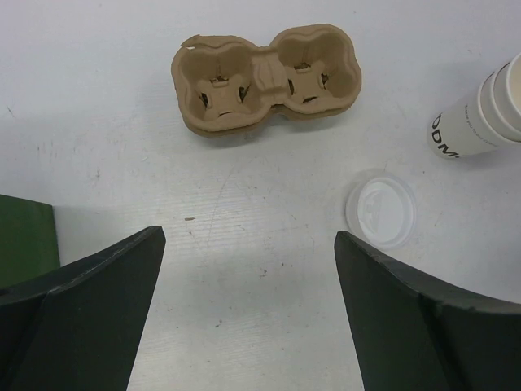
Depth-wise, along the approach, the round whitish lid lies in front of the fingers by seventeen centimetres.
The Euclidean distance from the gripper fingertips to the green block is twenty-seven centimetres.
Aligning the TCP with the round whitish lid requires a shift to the right.
